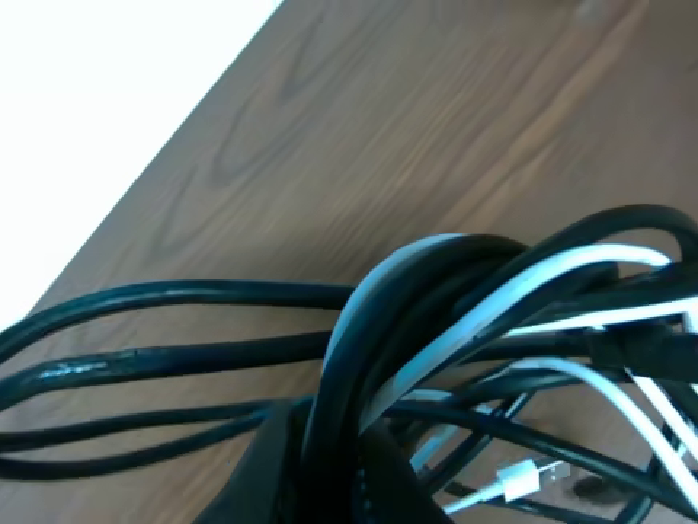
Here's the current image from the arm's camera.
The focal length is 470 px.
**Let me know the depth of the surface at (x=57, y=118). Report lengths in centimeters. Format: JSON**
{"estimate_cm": 41.5}

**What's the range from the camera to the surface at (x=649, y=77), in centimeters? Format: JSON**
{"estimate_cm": 31.8}

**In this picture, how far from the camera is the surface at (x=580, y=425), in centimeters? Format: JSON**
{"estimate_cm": 25.4}

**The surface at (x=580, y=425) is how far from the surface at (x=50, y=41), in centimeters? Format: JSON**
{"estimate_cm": 48.2}

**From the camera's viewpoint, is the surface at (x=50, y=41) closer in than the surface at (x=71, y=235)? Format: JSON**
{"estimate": true}

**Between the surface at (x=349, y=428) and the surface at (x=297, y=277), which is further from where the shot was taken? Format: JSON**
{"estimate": "surface at (x=297, y=277)"}

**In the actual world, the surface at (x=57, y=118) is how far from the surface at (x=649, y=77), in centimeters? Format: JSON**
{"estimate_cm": 47.3}

